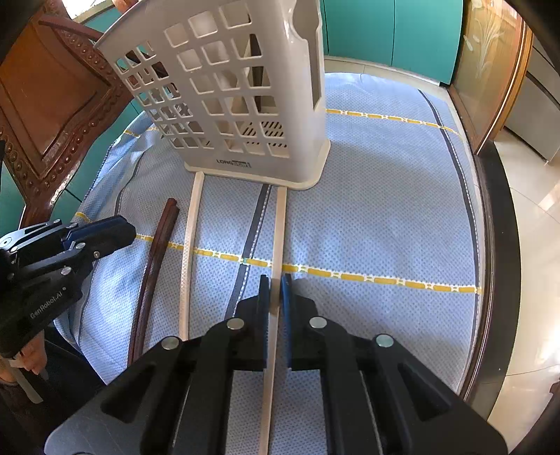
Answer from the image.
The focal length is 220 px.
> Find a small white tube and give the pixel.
not in view
> Tell me how far it is between the point at (419, 124) and the point at (371, 108). Report lengths in centimeters.
5.1 cm
> How far is the point at (358, 308) from me, looking through this camera, in centimeters?
10.8 cm
> Can the camera see the light blue cloth right now? Write 1 for yes and 0 for no.
1
> Locate a pale wooden chopstick with one point.
(279, 238)
